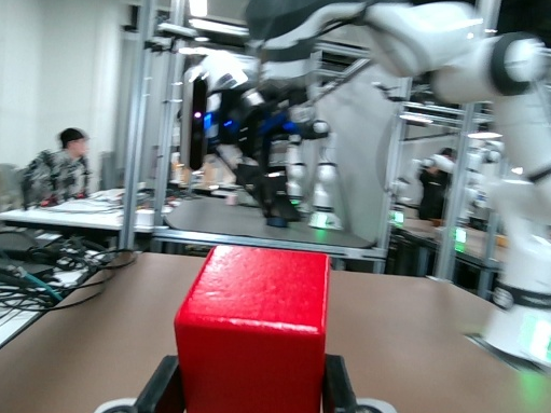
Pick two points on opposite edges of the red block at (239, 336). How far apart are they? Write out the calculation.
Physical size: about 4.8 cm
Edge pixels: (176, 331), (323, 343)
Size in the image = sqrt((323 - 176)^2 + (343 - 331)^2) = 147 px
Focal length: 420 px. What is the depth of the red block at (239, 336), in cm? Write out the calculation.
Depth = focal length * physical size / size in the image = 420 * 4.8 / 147 = 13.7 cm
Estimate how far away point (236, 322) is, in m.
0.136
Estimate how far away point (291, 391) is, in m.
0.144
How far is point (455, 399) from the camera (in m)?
0.682
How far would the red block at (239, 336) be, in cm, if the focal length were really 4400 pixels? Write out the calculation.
Depth = focal length * physical size / size in the image = 4400 * 4.8 / 147 = 143.7 cm
